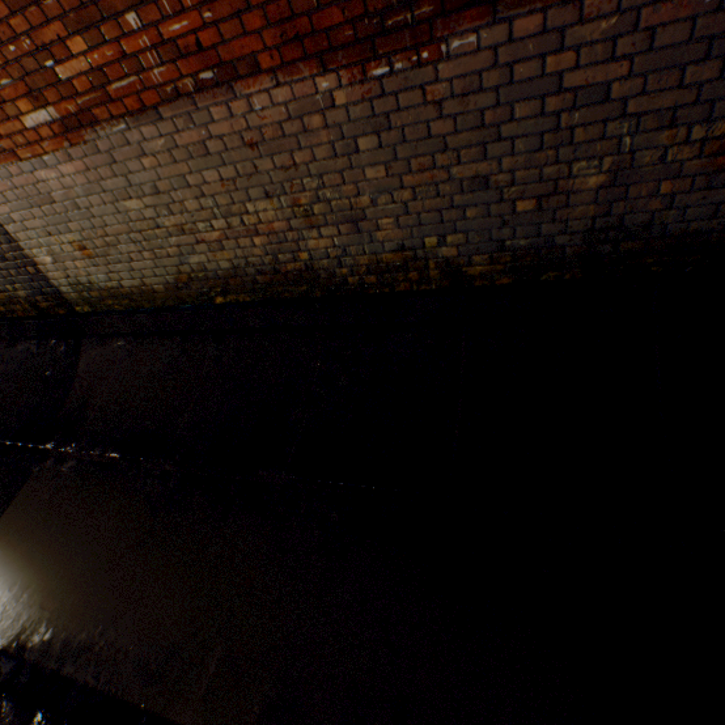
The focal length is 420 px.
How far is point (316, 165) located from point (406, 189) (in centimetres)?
64

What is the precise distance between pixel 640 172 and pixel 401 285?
5.52ft

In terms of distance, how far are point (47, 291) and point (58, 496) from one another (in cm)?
240

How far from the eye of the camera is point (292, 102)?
2639mm

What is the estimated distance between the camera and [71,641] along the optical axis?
2778 millimetres

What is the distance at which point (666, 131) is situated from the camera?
2263 millimetres

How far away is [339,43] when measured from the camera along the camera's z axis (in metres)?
2.35

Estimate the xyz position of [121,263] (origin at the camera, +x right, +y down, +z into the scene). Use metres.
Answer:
(-2.38, -0.97, 4.12)

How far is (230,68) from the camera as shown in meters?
2.58

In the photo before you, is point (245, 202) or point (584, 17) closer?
point (584, 17)

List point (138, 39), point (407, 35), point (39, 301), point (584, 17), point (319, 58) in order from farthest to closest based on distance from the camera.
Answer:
point (39, 301)
point (138, 39)
point (319, 58)
point (407, 35)
point (584, 17)

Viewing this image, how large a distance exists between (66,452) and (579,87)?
506 centimetres

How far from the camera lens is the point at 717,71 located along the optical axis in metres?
2.05

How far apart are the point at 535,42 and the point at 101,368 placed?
486 cm

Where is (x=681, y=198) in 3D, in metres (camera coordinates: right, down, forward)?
(1.84, -0.95, 2.47)

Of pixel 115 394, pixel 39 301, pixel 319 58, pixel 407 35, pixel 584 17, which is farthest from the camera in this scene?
pixel 39 301

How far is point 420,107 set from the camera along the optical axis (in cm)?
248

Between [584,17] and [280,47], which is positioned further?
[280,47]

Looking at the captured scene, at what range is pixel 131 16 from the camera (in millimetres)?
2496

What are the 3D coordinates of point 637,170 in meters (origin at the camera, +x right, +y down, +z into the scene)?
(1.56, -1.09, 2.43)

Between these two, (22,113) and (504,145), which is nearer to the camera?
(504,145)

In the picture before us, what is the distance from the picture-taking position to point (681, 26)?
1.97 m

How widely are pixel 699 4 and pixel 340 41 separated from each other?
167 cm
